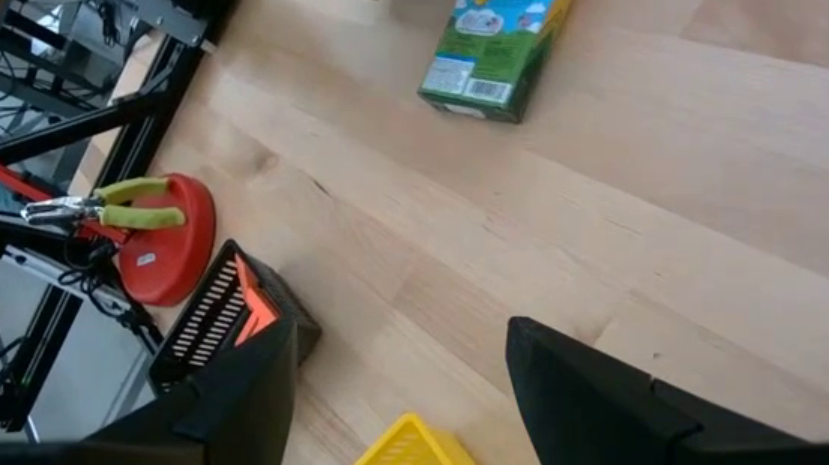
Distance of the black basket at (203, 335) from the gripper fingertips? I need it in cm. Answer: 37.2
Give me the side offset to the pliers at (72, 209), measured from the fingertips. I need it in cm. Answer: left 28.2
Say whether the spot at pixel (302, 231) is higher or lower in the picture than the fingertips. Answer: higher
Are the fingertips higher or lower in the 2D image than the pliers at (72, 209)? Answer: lower
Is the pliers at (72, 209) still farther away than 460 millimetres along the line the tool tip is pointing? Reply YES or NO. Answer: NO
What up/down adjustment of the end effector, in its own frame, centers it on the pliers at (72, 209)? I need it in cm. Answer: down 6.1
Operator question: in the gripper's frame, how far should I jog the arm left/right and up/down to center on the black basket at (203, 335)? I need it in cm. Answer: left 15.6 / down 16.6
